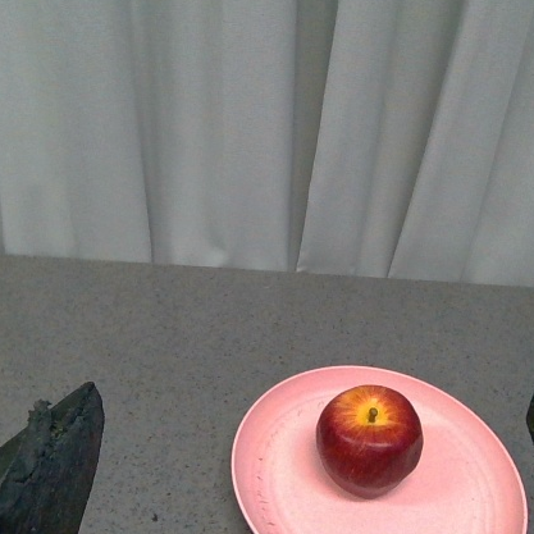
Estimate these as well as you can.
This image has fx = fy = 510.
[request] If the apple gets towed away from the middle of the image, which side goes first, left or right?
[reply] right
[request] With the least rotation, the arm should get the apple off the edge of the image. Should the camera yaw right or left?
[reply] left
